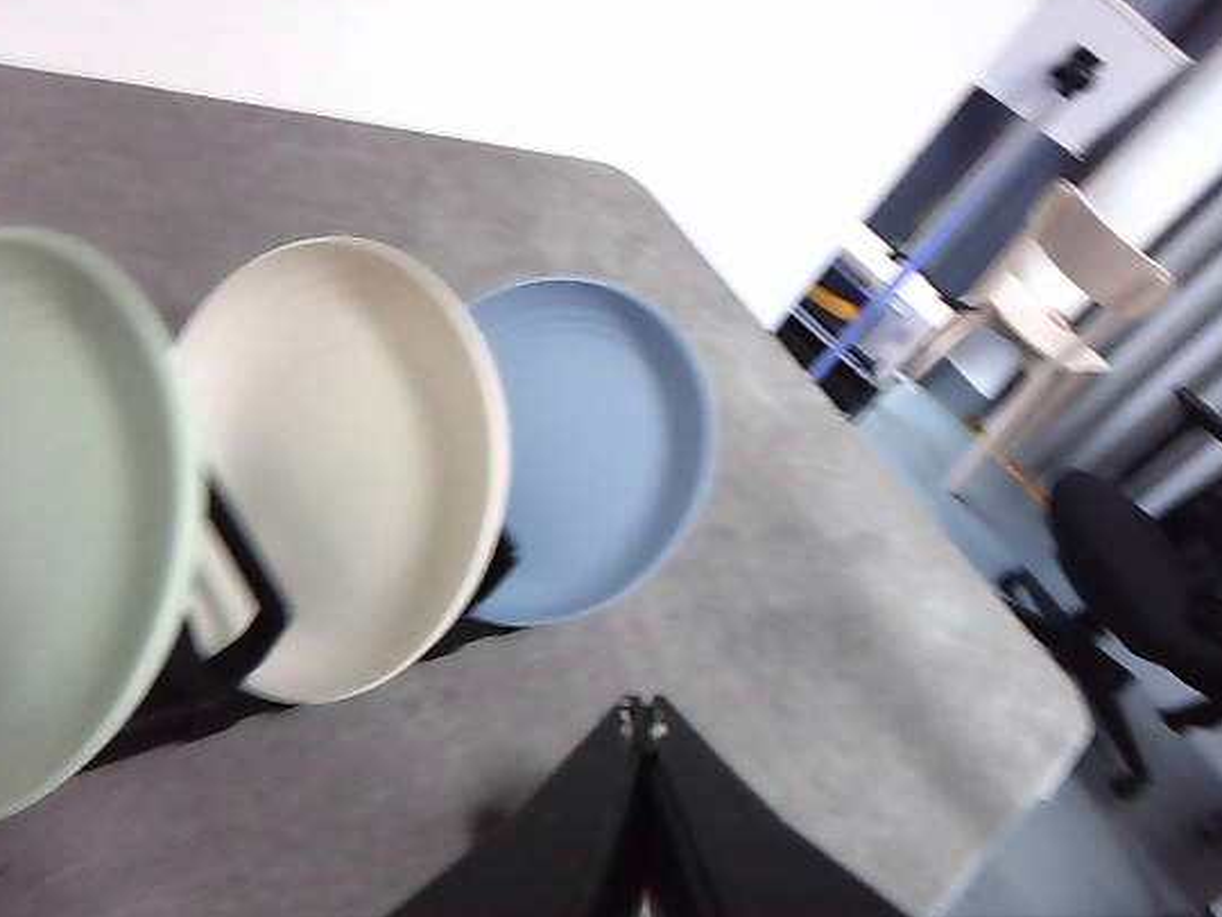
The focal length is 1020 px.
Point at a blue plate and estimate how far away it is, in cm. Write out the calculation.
Position in the image: (612, 426)
Opposite edges: (592, 281), (592, 607)
Size in pixels = 607 - 281 = 326 px
Physical size: about 18.5 cm
Distance from the camera = focal length * physical size / size in pixels = 1020 * 18.5 / 326 = 57.9 cm
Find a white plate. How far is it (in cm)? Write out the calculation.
Position in the image: (340, 381)
Opposite edges: (310, 241), (402, 666)
Size in pixels = sqrt((402 - 310)^2 + (666 - 241)^2) = 435 px
Physical size: about 19.2 cm
Distance from the camera = focal length * physical size / size in pixels = 1020 * 19.2 / 435 = 45.0 cm
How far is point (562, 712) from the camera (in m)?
0.579
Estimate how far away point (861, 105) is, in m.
1.371
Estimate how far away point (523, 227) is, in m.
0.925
